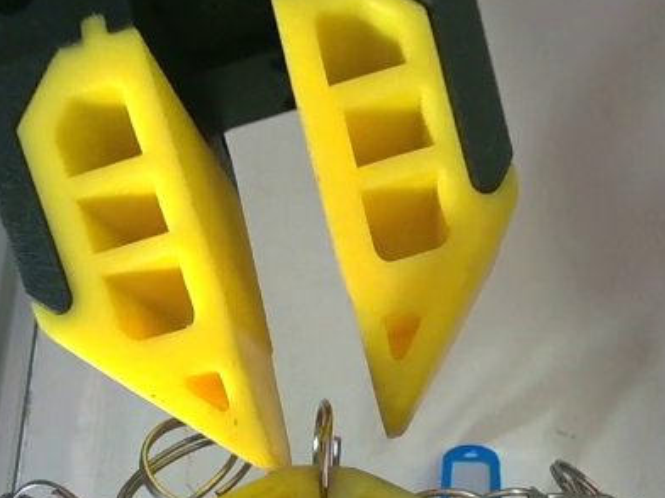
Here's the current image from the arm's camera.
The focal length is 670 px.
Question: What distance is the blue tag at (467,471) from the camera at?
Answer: The blue tag at (467,471) appears at a camera distance of 266 mm.

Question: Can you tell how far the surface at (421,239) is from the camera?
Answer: In this image, the depth of the surface at (421,239) is roughly 98 mm.

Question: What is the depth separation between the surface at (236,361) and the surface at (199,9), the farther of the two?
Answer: How much farther the surface at (199,9) is than the surface at (236,361) from the camera: 25 mm.

